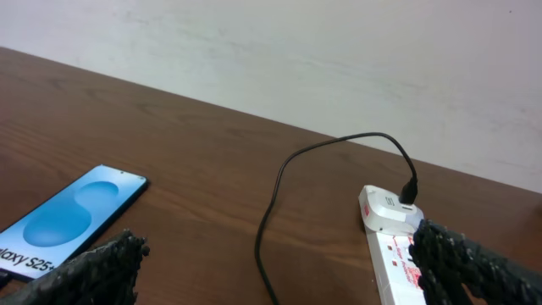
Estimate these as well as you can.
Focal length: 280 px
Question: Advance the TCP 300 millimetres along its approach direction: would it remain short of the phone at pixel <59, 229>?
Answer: No

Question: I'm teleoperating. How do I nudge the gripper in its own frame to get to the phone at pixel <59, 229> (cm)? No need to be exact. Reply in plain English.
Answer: Using the gripper's own axes, the move from the fingertips to the phone at pixel <59, 229> is 21 centimetres left, 11 centimetres down and 14 centimetres forward.

